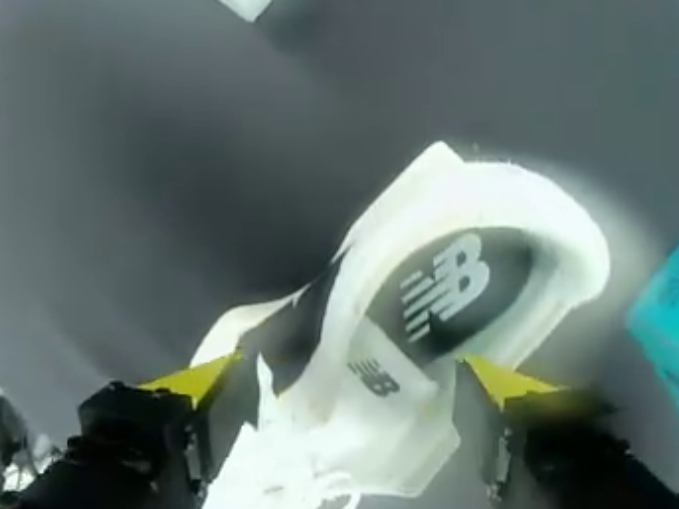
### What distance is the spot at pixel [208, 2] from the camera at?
It's roughly 0.205 m from the lens.

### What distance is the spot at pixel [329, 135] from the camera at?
It's roughly 0.222 m from the lens.

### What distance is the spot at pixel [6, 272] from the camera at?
It's roughly 0.252 m from the lens.

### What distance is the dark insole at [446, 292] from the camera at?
It's roughly 0.195 m from the lens.

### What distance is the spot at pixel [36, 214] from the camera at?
It's roughly 0.240 m from the lens.

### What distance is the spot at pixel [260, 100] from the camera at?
It's roughly 0.218 m from the lens.

